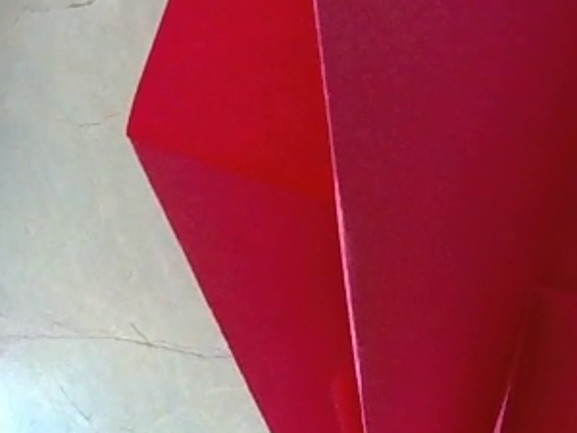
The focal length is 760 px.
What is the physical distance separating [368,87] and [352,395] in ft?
0.189

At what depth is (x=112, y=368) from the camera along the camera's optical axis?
0.199m

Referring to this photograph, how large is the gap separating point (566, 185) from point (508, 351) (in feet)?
0.089

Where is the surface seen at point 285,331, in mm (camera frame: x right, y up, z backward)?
(0, -17, -112)

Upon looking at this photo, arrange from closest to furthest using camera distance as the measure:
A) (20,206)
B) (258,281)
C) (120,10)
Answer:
(258,281), (120,10), (20,206)

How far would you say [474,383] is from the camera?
0.357ft

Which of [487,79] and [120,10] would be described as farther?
[120,10]

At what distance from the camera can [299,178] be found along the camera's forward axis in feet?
0.344

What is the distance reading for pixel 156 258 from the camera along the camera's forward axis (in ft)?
0.587

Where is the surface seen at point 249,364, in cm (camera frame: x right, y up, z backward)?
(-0.5, -2.2, -11.2)

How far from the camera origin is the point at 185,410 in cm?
18.4

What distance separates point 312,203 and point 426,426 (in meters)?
0.036

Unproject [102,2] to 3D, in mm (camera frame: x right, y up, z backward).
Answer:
(-40, 47, -173)

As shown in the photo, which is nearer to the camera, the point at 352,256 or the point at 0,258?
the point at 352,256

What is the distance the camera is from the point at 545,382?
0.112 meters

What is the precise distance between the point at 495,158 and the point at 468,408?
1.62 inches

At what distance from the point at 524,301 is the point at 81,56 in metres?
0.120

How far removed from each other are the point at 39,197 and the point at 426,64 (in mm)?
149

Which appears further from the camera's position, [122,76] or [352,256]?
[122,76]

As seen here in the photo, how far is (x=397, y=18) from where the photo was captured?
0.075 metres

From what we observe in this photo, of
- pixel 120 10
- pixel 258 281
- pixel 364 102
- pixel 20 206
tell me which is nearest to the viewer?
pixel 364 102

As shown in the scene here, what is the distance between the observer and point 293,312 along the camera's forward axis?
4.37 inches

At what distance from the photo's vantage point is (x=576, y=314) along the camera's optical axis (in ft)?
0.348
